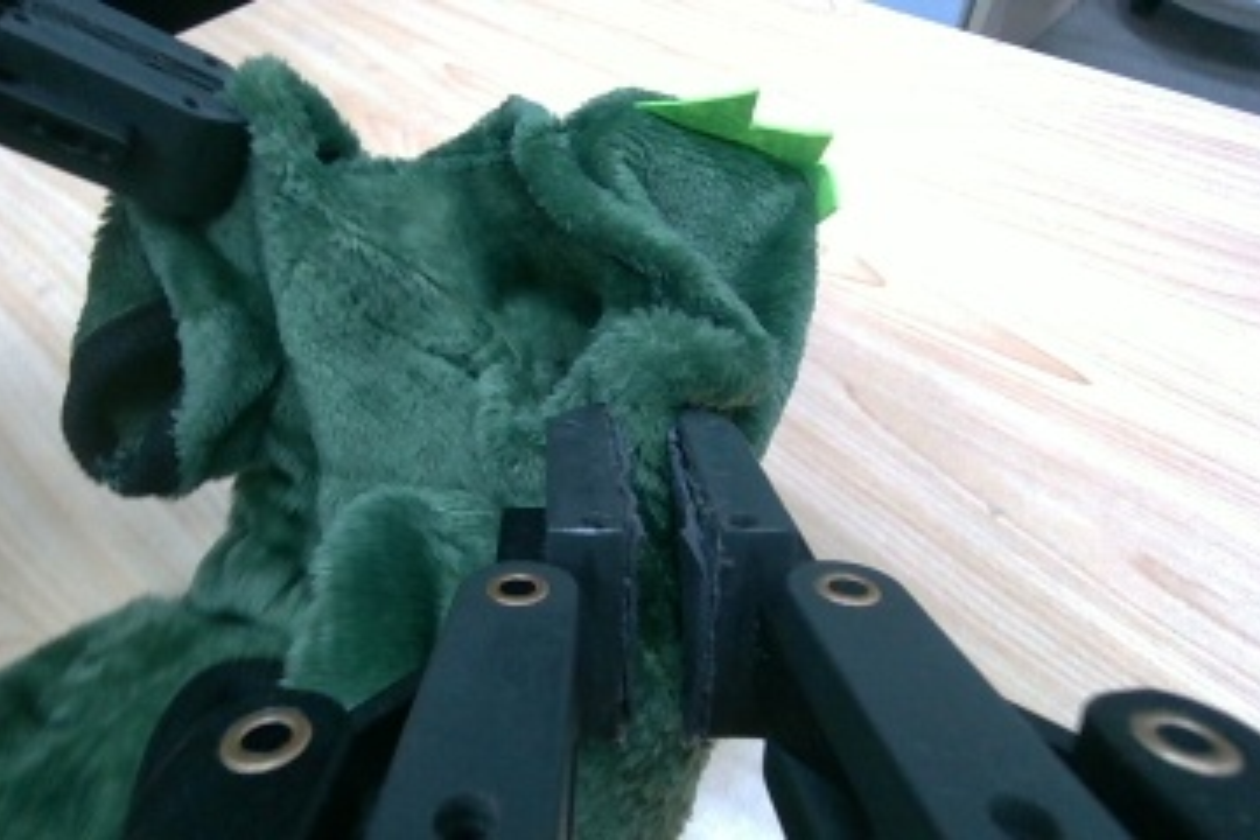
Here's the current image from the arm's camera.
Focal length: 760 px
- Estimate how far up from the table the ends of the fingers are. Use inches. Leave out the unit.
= 3.8
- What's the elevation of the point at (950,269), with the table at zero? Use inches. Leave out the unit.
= 0.0
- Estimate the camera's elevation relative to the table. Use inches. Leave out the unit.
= 7.5
